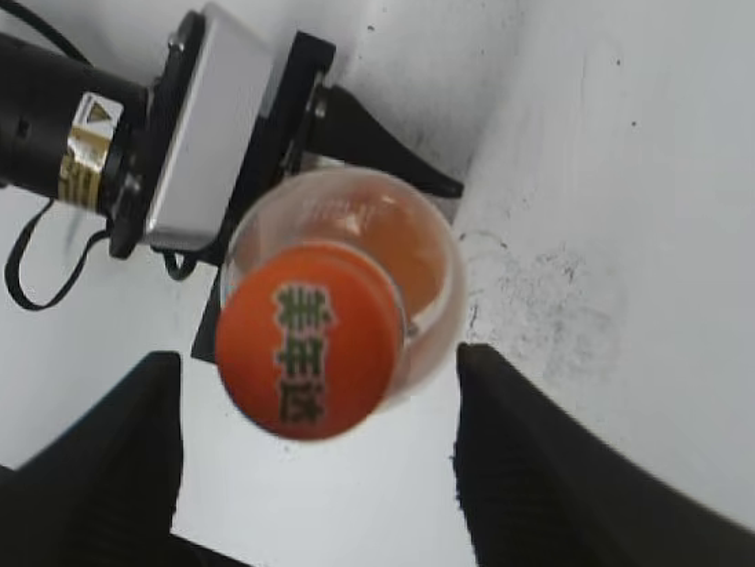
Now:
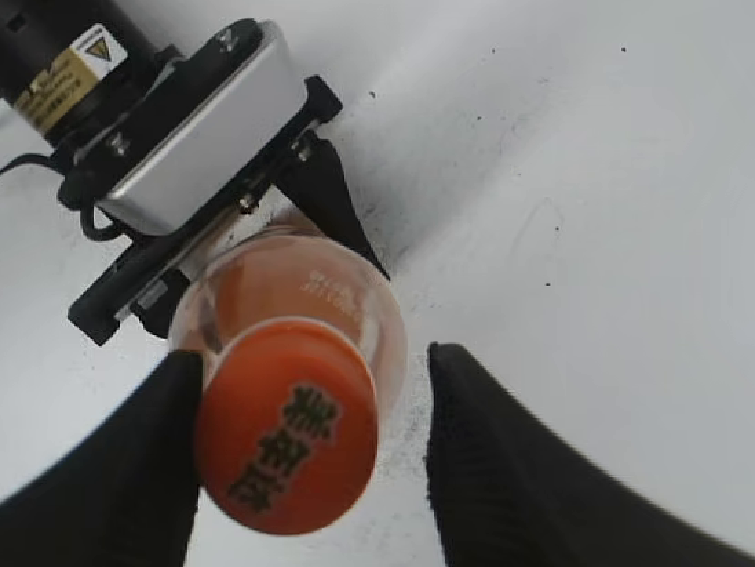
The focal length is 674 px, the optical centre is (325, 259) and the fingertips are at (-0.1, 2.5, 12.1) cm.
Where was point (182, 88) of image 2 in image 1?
[164, 107]
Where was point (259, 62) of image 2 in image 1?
[211, 44]
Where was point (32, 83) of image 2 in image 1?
[60, 172]
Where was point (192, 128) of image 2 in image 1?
[183, 137]
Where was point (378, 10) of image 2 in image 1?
out of view
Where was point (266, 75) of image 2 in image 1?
[224, 52]
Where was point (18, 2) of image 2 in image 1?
[15, 110]
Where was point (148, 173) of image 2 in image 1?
[165, 194]
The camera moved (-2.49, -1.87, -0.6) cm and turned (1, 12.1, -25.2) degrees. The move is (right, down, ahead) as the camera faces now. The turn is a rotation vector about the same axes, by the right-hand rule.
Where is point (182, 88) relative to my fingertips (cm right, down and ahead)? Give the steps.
Same point in image 1: (164, 107)
Lens distortion: small
With the camera's turn undone = (164, 107) rotated by (-1, -12.1, 25.2) degrees = (95, 20)
Disparity in x = 95 - 182 = -87 px
Pixels from centre = 95 - 325 = -230 px
Depth = (focal length * move right - pixels from centre * move ahead) / disparity = (674 * (-2.49) - (-230) * (-0.6)) / (-87) = (-1678.26 - 138) / (-87) = -1816.26 / (-87) = 20.9 cm
Right of the camera = (x - centre x) * depth / focal length = (182 - 325) * 20.9 / 674 = -4.4 cm
Down from the camera = (y - centre y) * depth / focal length = (88 - 259) * 20.9 / 674 = -5.3 cm
Offset = (right, down, depth) - fingertips = (-4.4, -5.3, 20.9) - (-0.1, 2.5, 12.1) = (-4.3, -7.8, 8.8) cm
Is that point where the fingertips would close? no
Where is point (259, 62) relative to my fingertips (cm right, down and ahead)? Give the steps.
Same point in image 1: (211, 44)
Lens distortion: small
With the camera's turn undone = (211, 44) rotated by (-1, -12.1, 25.2) degrees = (170, -13)
Disparity in x = 170 - 259 = -89 px
Pixels from centre = 170 - 325 = -155 px
Depth = (focal length * move right - pixels from centre * move ahead) / disparity = (674 * (-2.49) - (-155) * (-0.6)) / (-89) = (-1678.26 - 93) / (-89) = -1771.26 / (-89) = 19.9 cm
Right of the camera = (x - centre x) * depth / focal length = (259 - 325) * 19.9 / 674 = -1.9 cm
Down from the camera = (y - centre y) * depth / focal length = (62 - 259) * 19.9 / 674 = -5.8 cm
Offset = (right, down, depth) - fingertips = (-1.9, -5.8, 19.9) - (-0.1, 2.5, 12.1) = (-1.8, -8.3, 7.8) cm
Is that point where the fingertips would close? no
